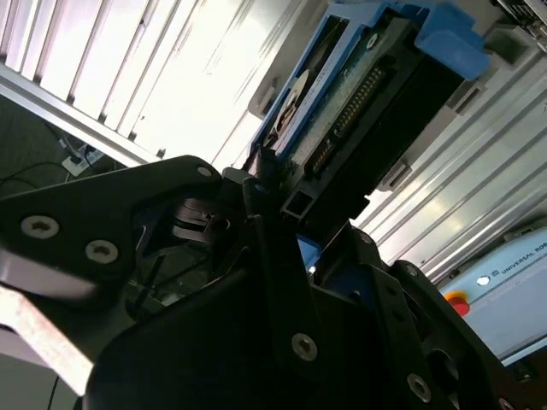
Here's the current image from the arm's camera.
Of the surface at (169, 342) and the hard drive seen at (359, 102), the one with the larger depth is the hard drive seen at (359, 102).
Along the camera's viewing axis, the controller box seen at (513, 283) is 47.1 centimeters out.
From the camera, the surface at (197, 23) is more distant than the surface at (438, 56) by 26.6 centimeters.
